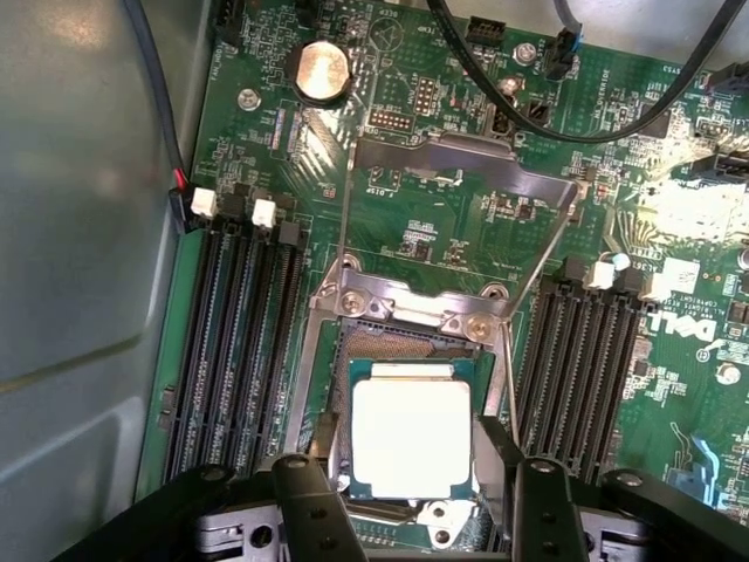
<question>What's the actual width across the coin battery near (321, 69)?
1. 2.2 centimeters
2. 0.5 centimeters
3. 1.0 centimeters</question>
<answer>1.</answer>
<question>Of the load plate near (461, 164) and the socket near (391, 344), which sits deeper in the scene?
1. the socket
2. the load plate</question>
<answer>1.</answer>
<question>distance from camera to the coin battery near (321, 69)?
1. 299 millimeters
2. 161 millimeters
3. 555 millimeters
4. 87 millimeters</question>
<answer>2.</answer>
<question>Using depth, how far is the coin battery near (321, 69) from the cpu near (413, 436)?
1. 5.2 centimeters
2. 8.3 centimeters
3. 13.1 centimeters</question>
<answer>3.</answer>
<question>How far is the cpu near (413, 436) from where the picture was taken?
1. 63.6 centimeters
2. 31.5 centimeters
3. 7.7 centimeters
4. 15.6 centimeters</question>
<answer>4.</answer>
